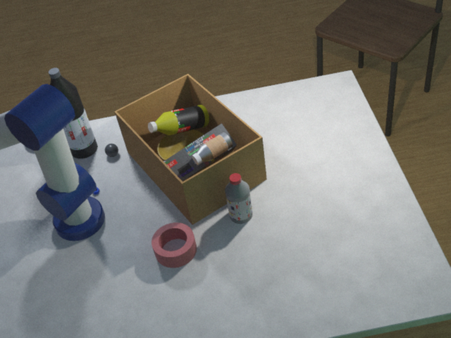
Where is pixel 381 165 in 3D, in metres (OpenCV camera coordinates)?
(0.449, -0.011, 1.798)

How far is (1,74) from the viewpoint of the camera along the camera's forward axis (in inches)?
144.70

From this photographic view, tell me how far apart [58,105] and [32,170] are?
569 millimetres

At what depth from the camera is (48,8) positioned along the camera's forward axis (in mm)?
4141

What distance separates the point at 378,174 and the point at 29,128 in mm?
955

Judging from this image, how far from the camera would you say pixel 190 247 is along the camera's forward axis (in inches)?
63.59

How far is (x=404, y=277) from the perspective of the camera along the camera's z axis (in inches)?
60.32

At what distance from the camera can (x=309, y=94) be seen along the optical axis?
6.727 feet

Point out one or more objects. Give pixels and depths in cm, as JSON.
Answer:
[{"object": "bottle", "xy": [80, 124], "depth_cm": 188.0}]

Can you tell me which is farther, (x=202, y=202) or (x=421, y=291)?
(x=202, y=202)

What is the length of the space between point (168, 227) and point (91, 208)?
0.247 metres

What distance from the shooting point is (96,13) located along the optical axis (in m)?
4.027

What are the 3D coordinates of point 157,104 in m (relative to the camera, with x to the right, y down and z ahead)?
(-0.208, -0.198, 1.916)

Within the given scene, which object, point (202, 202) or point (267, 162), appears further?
point (267, 162)

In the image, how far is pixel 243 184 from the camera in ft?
5.374

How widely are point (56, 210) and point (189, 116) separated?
0.478 meters

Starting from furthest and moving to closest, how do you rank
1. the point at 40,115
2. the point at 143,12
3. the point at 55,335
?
1. the point at 143,12
2. the point at 55,335
3. the point at 40,115

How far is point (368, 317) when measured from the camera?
147.0cm
